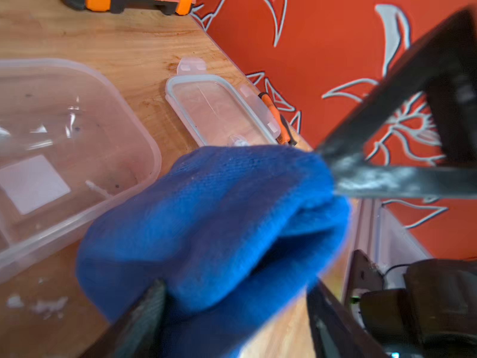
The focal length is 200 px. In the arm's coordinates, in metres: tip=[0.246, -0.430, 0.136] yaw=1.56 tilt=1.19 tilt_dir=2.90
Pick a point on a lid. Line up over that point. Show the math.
Lid: pixel (224, 117)
Going straight down, the gripper lands at: (166, 311)
Gap right in the picture: about 0.046 m
Gap up in the picture: about 0.271 m
Picture right, in the arm's axes = (cos(yaw), sin(yaw)) = (cos(1.56), sin(1.56)) = (0.011, 1.000)
Picture up, in the arm's axes = (-sin(yaw), cos(yaw)) = (-1.000, 0.011)
Move = gap right * picture right + gap up * picture up = 0.046 * (0.011, 1.000) + 0.271 * (-1.000, 0.011) = (-0.270, 0.049) m
Target = tip + move = (0.246, -0.430) + (-0.270, 0.049) = (-0.024, -0.381) m
Length of the move = sqrt((-0.270)^2 + 0.049^2) = 0.274 m
Lined up to begin with (within 0.02 m)? 0.274 >= 0.02, so no
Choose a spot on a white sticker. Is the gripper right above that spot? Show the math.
White sticker: pixel (31, 183)
Going straight down, the gripper lands at: (166, 311)
Gap right in the picture: about -0.132 m
Gap up in the picture: about 0.081 m
Picture right, in the arm's axes = (cos(yaw), sin(yaw)) = (cos(1.56), sin(1.56)) = (0.011, 1.000)
Picture up, in the arm's axes = (-sin(yaw), cos(yaw)) = (-1.000, 0.011)
Move = gap right * picture right + gap up * picture up = -0.132 * (0.011, 1.000) + 0.081 * (-1.000, 0.011) = (-0.082, -0.131) m
Target = tip + move = (0.246, -0.430) + (-0.082, -0.131) = (0.164, -0.561) m
Length of the move = sqrt((-0.082)^2 + (-0.131)^2) = 0.155 m
Lined up (within 0.02 m)? 0.155 >= 0.02, so no
